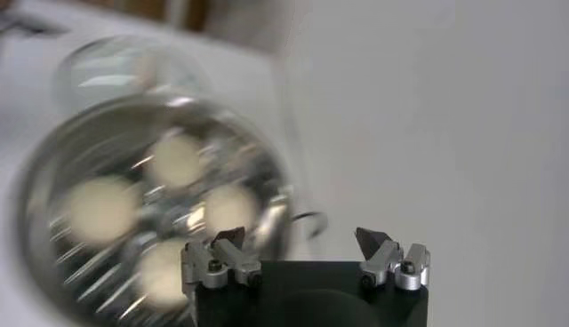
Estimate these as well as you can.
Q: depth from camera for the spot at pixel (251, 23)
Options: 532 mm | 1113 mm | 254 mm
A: 1113 mm
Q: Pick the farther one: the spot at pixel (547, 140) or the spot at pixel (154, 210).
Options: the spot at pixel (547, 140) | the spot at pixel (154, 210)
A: the spot at pixel (154, 210)
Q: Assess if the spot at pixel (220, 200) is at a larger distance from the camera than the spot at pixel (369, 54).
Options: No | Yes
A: No
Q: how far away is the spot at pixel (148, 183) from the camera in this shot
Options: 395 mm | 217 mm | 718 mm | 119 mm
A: 395 mm
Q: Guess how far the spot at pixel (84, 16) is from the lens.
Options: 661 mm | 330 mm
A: 661 mm
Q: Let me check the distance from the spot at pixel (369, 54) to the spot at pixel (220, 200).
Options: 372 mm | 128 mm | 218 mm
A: 372 mm
